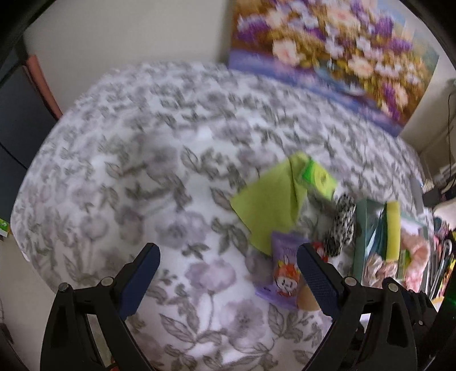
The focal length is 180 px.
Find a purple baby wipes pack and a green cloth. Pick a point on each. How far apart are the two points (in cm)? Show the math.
Purple baby wipes pack: pixel (281, 292), depth ≈ 17.9 cm
Green cloth: pixel (268, 205), depth ≈ 25.1 cm
Offset in the image plane ≈ 10.2 cm
Depth offset = 25.1 − 17.9 = 7.2 cm
Straight-line distance = √(offset in the image plane² + depth offset²) = √(10.2² + 7.2²) = 12.5 cm
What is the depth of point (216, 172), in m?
0.271
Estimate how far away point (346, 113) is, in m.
0.364
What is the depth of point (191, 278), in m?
0.209
